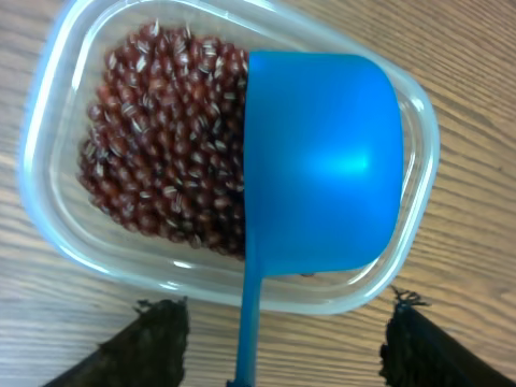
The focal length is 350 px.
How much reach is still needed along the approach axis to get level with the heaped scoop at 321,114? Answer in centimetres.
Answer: Close to 3.1cm.
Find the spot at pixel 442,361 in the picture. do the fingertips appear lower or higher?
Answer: In the picture, the fingertips appear higher than the spot at pixel 442,361.
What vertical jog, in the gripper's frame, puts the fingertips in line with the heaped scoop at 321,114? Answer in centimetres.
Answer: The gripper should go 4.9cm up.
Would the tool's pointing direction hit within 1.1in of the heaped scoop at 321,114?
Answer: no
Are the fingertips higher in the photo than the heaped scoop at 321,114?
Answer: No.
